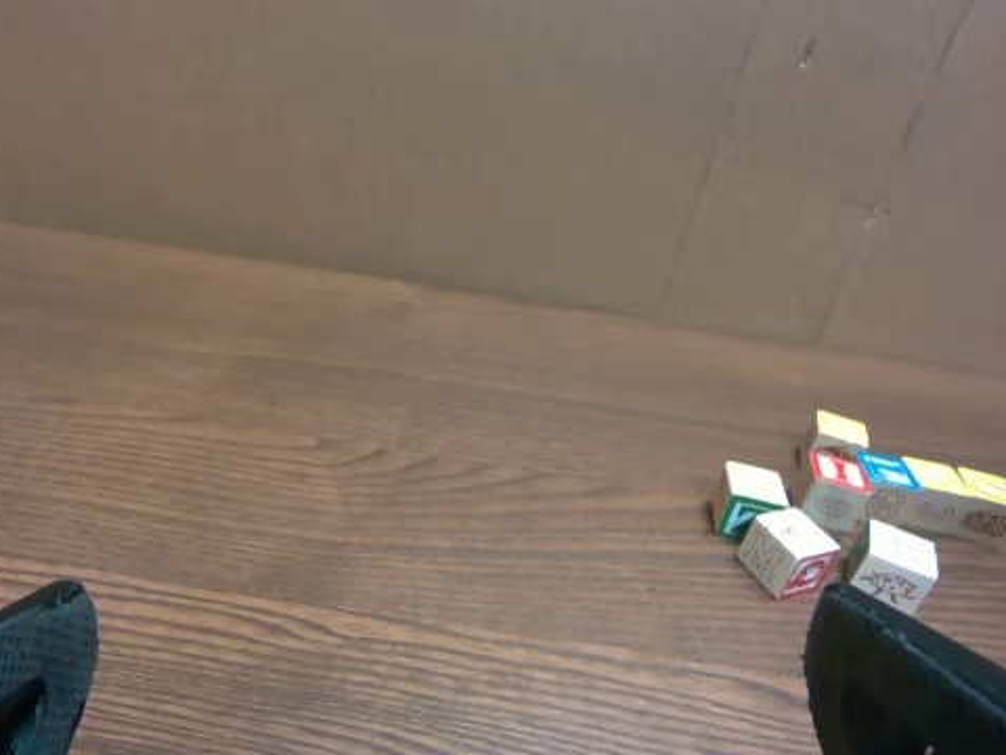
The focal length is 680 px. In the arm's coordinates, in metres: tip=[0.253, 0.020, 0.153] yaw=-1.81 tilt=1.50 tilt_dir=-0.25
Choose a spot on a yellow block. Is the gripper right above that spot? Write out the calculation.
Yellow block: at (994, 489)
Going straight down, the gripper lands: below the picture
Gap right in the picture ≈ 0.348 m
Gap up in the picture ≈ 0.244 m
Picture right, in the arm's axes = (cos(yaw), sin(yaw)) = (cos(-1.81), sin(-1.81)) = (-0.237, -0.972)
Picture up, in the arm's axes = (-sin(yaw), cos(yaw)) = (0.972, -0.237)
Move = gap right · picture right + gap up · picture up = 0.348 · (-0.237, -0.972) + 0.244 · (0.972, -0.237) = (0.155, -0.396) m
New position = tip + move = (0.253, 0.020) + (0.155, -0.396) = (0.408, -0.376) m
Distance to move = √(0.155² + (-0.396)²) = 0.425 m
Lined up (within 0.02 m)? 0.425 ≥ 0.02, so no
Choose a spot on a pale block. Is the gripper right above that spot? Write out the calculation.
Pale block: at (891, 558)
Going straight down, the gripper lands: below the picture
Gap right in the picture ≈ 0.243 m
Gap up in the picture ≈ 0.177 m
Picture right, in the arm's axes = (cos(yaw), sin(yaw)) = (cos(-1.81), sin(-1.81)) = (-0.237, -0.972)
Picture up, in the arm's axes = (-sin(yaw), cos(yaw)) = (0.972, -0.237)
Move = gap right · picture right + gap up · picture up = 0.243 · (-0.237, -0.972) + 0.177 · (0.972, -0.237) = (0.114, -0.278) m
New position = tip + move = (0.253, 0.020) + (0.114, -0.278) = (0.367, -0.258) m
Distance to move = √(0.114² + (-0.278)²) = 0.300 m
Lined up (within 0.02 m)? 0.300 ≥ 0.02, so no
